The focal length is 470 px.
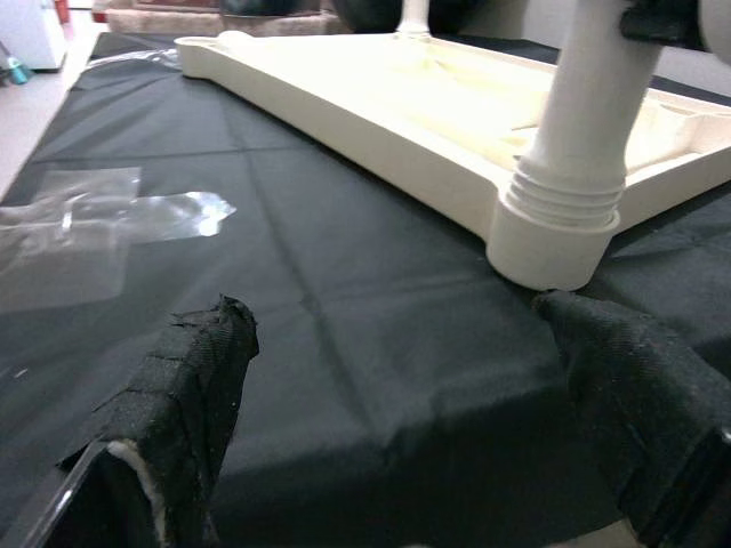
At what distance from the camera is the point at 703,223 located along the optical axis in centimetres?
29.4

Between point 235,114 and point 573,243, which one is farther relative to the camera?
point 235,114

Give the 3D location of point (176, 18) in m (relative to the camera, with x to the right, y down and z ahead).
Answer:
(-0.424, -0.574, 1.029)

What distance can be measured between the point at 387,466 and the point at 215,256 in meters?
0.132

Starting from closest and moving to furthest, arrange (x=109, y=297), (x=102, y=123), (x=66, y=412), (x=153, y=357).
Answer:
(x=153, y=357), (x=66, y=412), (x=109, y=297), (x=102, y=123)

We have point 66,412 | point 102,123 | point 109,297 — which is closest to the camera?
point 66,412

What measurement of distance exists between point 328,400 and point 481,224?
0.445 feet

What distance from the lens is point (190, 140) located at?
1.153 ft

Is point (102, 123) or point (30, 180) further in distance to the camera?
point (102, 123)

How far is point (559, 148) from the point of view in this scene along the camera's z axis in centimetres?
18.7

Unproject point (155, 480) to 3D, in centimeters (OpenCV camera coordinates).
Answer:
(-2.7, 2.7, 6.0)

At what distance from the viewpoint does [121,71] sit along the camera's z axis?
1.699ft

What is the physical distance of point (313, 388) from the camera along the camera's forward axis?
0.163 metres

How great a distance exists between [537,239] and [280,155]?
206mm

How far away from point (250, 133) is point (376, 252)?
200mm

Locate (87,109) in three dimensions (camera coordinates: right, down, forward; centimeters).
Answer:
(-24.6, -14.7, 40.7)

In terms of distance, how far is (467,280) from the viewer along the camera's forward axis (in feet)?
0.725

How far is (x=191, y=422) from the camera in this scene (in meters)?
0.069

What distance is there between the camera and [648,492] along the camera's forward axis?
67mm

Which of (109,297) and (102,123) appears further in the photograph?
(102,123)

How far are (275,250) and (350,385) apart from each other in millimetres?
95

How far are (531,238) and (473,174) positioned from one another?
51mm

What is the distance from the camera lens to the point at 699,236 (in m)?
0.277
